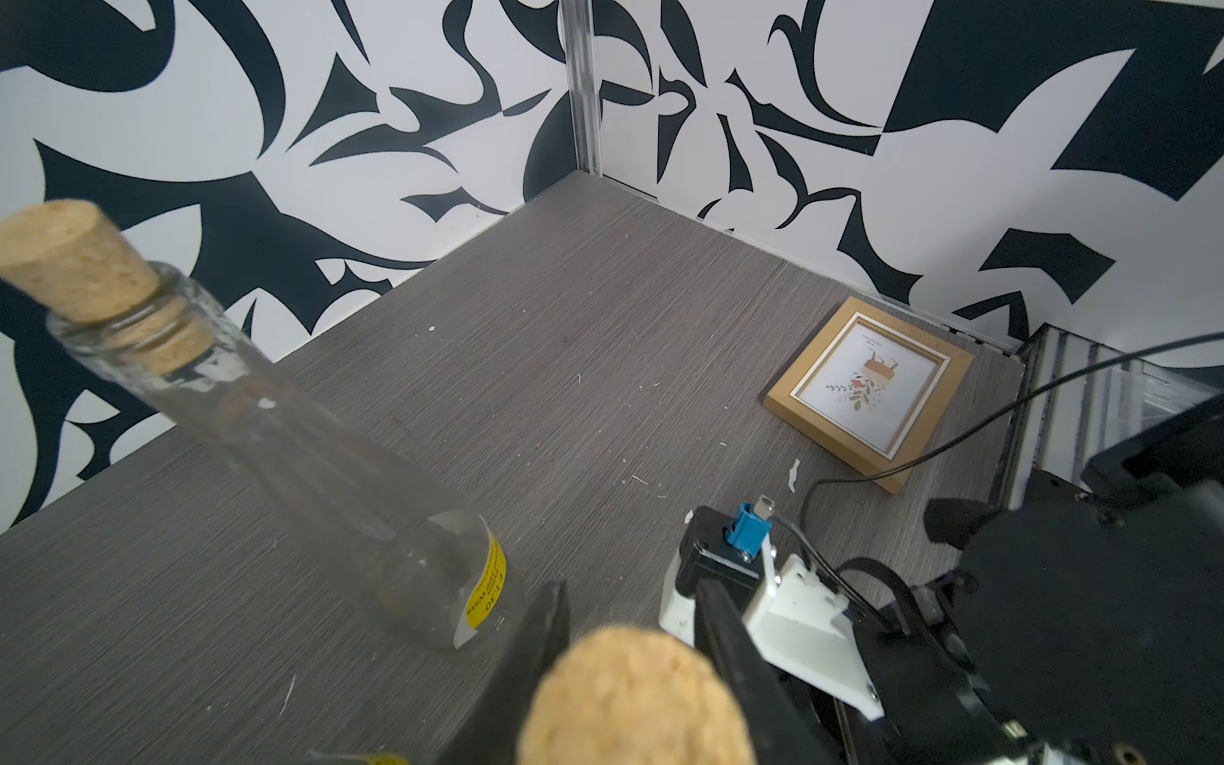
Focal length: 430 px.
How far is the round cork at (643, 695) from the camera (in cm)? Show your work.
Physical size ≈ 3.0 cm
Opposite edges: (535, 695), (732, 695)
Size in pixels = 732 − 535 = 197 px
Depth = focal length × physical size ÷ size in pixels = 430 × 3.0 ÷ 197 = 6.5 cm
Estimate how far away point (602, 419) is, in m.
0.460
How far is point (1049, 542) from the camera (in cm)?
11.9
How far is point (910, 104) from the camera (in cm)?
47.7
